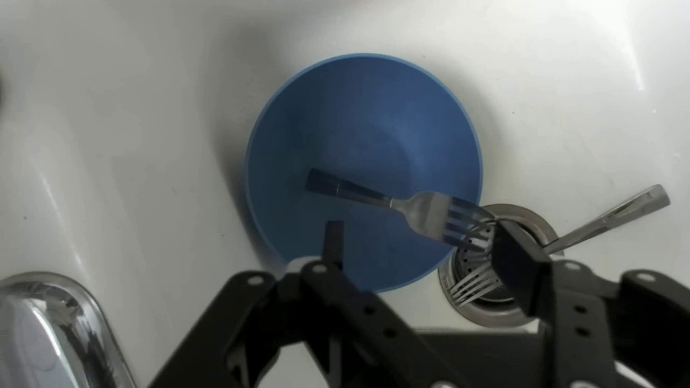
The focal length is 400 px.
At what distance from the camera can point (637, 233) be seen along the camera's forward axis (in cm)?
35.0

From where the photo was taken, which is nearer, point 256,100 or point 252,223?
point 252,223

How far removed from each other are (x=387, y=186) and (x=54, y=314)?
0.250m

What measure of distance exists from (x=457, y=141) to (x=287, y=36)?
0.165 m

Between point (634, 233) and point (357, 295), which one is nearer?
point (357, 295)

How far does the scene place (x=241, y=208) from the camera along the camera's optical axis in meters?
0.292

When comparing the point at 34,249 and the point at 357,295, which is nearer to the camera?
the point at 357,295

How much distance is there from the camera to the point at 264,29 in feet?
1.039

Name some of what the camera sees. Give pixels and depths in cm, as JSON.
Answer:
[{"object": "blue bowl", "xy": [361, 118], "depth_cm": 33.8}]

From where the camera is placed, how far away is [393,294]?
0.361 metres

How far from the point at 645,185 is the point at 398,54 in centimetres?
24.4

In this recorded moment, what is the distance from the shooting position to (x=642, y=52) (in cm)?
32.4

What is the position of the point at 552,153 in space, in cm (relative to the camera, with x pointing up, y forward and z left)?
(3.8, 35.4, -18.4)

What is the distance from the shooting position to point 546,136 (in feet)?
1.157

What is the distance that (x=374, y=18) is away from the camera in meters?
0.341

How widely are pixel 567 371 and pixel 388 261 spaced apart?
0.842ft

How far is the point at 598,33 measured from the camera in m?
0.334

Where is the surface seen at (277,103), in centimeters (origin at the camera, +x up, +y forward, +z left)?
(6.6, 27.9, 4.9)
